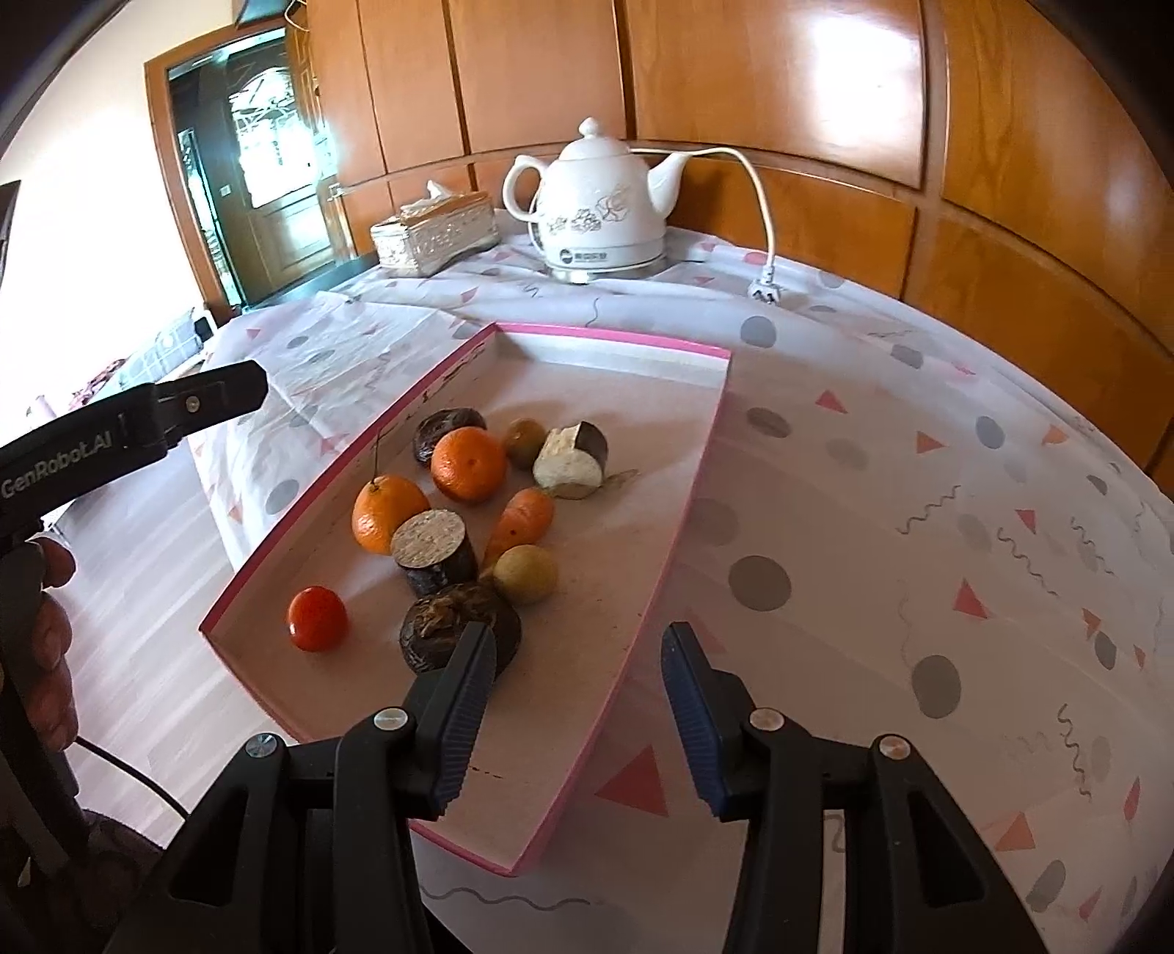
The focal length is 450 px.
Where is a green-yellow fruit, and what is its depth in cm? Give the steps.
Position in the image: (525, 573)
Edge pixels: (508, 549), (537, 602)
Span in pixels = √((537 − 508)² + (602 − 549)²) = 60 px
Physical span ≈ 2.5 cm
Distance = focal length × physical span / span in pixels = 450 × 2.5 / 60 = 18.8 cm
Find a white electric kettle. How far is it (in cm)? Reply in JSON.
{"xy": [602, 206], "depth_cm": 39.2}
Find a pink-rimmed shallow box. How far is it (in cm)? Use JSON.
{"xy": [624, 338], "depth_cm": 29.5}
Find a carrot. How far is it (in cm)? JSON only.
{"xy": [522, 520], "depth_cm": 20.1}
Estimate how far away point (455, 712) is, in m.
0.078
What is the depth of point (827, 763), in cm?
6.2
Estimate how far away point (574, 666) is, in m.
0.171
